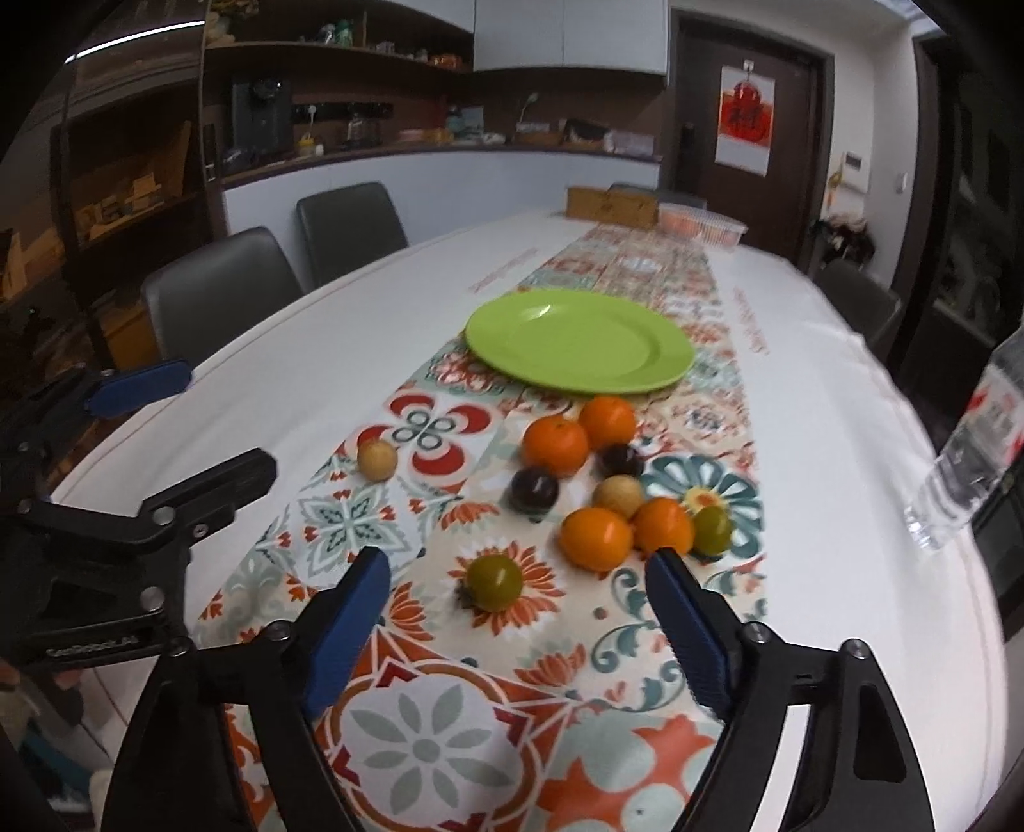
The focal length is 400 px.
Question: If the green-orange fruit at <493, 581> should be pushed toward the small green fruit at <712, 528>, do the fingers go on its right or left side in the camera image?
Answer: left

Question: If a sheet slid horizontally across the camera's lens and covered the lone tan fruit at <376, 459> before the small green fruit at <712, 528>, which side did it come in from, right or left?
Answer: left

